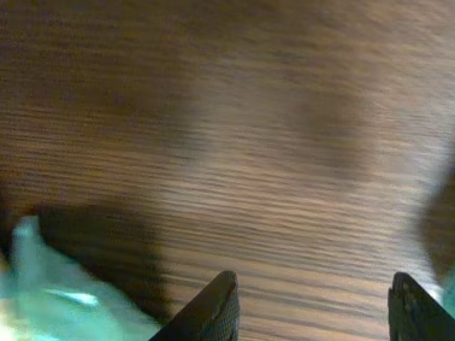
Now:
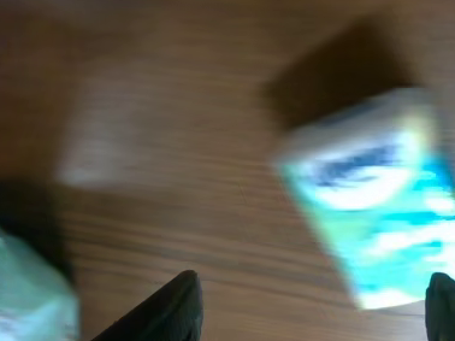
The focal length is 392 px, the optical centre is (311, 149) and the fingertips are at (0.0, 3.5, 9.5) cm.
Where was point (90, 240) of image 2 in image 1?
[200, 283]
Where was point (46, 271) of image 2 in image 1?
[151, 332]
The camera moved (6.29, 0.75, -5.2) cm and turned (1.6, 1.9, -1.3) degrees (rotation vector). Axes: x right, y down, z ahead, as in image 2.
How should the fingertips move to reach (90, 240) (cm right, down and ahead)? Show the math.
Match in image 1: (200, 283)
Lens distortion: small
Without the rotation = (200, 283) rotated by (-1.6, -1.9, 1.3) degrees = (181, 294)
Disparity in x = 181 − 90 = 91 px
Pixels from centre = 181 − 311 = -130 px
Depth = (focal length × move right − pixels from centre × move ahead) / disparity = (392 × 6.29 − (-130) × (-5.2)) / 91 = (2465.68 − 676) / 91 = 1789.68 / 91 = 19.7 cm
Right of the camera = (x − centre x) × depth / focal length = (90 − 311) × 19.7 / 392 = -11.1 cm
Down from the camera = (y − centre y) × depth / focal length = (240 − 149) × 19.7 / 392 = 4.6 cm
From the fingertips = (right, down, depth) − fingertips = (-11.1, 4.6, 19.7) − (0.0, 3.5, 9.5) = (-11.1, 1.1, 10.2) cm
Would the fingertips close on that exact spot? no
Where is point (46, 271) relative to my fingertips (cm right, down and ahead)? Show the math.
Match in image 1: (151, 332)
Lens distortion: small
Without the rotation = (151, 332) rotated by (-1.6, -1.9, 1.3) degrees = (129, 344)
Disparity in x = 129 − 46 = 83 px
Pixels from centre = 129 − 311 = -182 px
Depth = (focal length × move right − pixels from centre × move ahead) / disparity = (392 × 6.29 − (-182) × (-5.2)) / 83 = (2465.68 − 946.4) / 83 = 1519.28 / 83 = 18.3 cm
Right of the camera ≈ -12.6 cm
Down from the camera ≈ 5.8 cm
From the fingertips = (right, down, depth) − fingertips = (-12.6, 5.8, 18.3) − (0.0, 3.5, 9.5) = (-12.6, 2.3, 8.8) cm
Would the fingertips close on that exact spot? no
